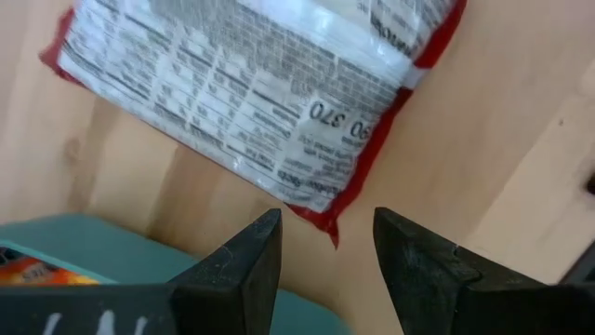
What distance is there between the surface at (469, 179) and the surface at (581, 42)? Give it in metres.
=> around 0.066 m
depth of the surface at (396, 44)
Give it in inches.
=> around 3.8 in
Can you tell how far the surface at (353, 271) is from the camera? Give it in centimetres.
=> around 14.9 cm
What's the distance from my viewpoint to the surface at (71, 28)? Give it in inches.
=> around 4.3 in
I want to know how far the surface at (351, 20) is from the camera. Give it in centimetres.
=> around 9.2 cm
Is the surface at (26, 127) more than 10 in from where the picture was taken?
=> nope
